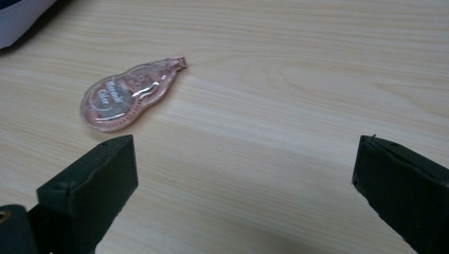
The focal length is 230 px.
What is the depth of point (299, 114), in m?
0.169
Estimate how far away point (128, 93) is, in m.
0.177
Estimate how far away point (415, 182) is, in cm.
6.5
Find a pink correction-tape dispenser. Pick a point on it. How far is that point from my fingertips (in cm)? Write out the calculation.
Where the fingertips would meet: pixel (242, 140), depth ≈ 11.2 cm
Pink correction-tape dispenser: pixel (121, 95), depth ≈ 17.6 cm
Forward = object depth - fingertip depth = 17.6 - 11.2 = 6.4 cm
Right of the fingertips ≈ -8.8 cm
Down from the fingertips ≈ -3.0 cm
Total distance = sqrt(forward^2 + right^2 + down^2) = sqrt(6.4^2 + (-8.8)^2 + (-3.0)^2) = 11.3 cm
